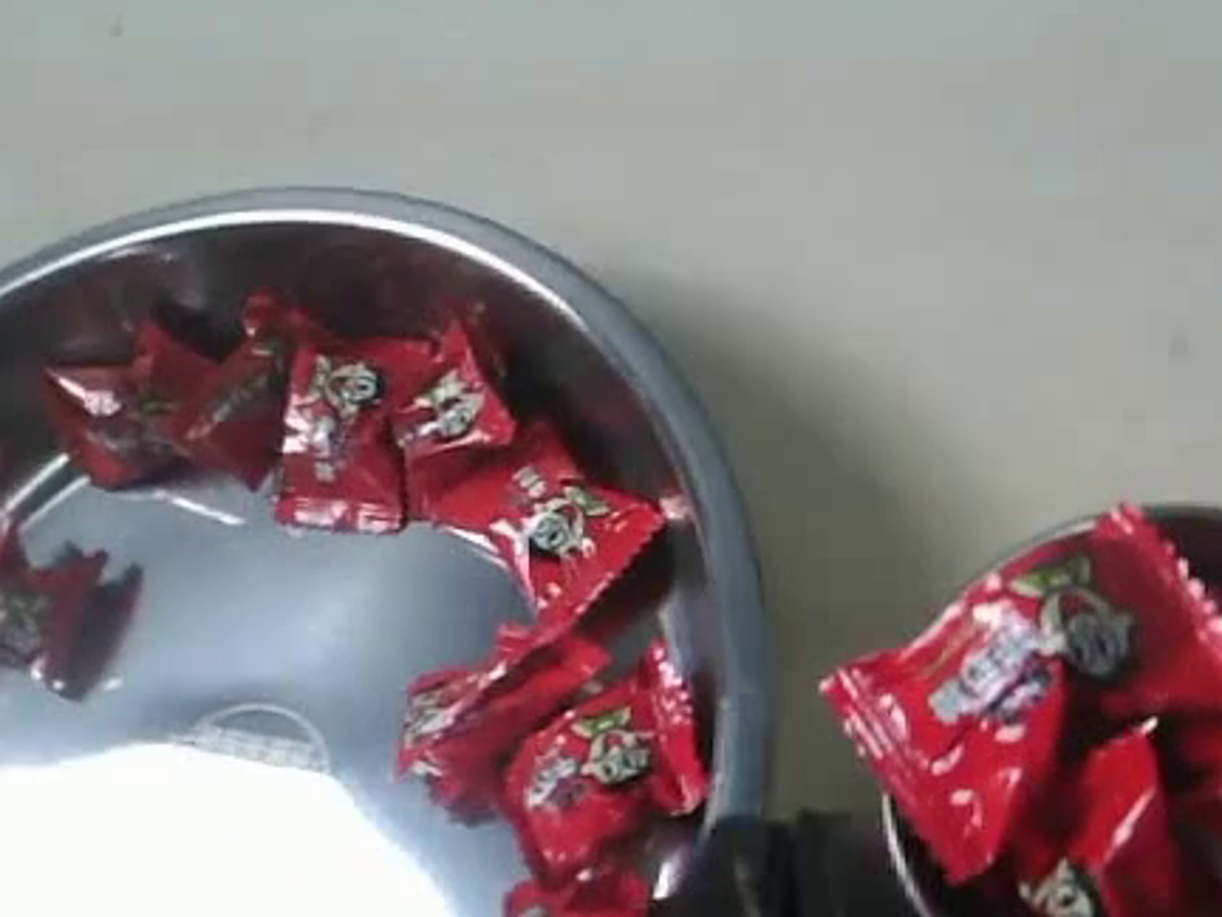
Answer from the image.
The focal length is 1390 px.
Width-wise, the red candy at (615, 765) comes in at 2.3 cm.
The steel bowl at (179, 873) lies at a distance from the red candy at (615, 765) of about 9.5 cm.
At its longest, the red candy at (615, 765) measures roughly 3.6 cm.
